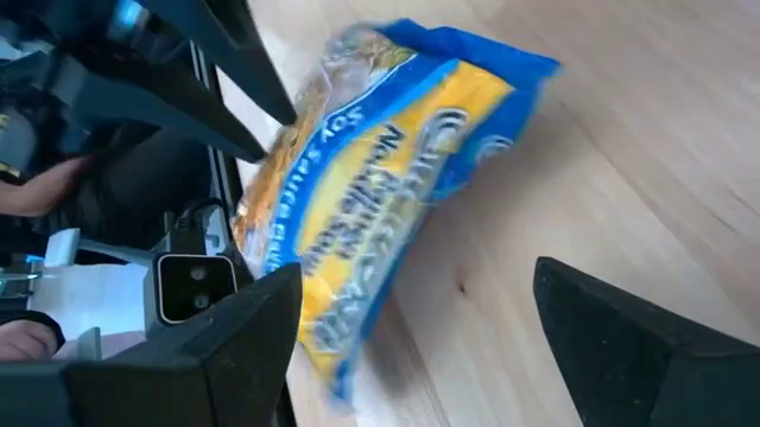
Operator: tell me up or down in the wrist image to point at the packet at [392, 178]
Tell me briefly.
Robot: Should be up.
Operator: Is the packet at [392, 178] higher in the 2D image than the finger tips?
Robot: Yes.
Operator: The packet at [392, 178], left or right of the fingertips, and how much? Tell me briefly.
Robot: About 0.6 centimeters to the left, I think.
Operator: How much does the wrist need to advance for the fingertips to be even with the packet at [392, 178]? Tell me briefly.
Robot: About 2.8 centimeters, forward only.
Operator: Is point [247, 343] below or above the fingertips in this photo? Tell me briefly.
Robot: In the photo, point [247, 343] is below the fingertips.
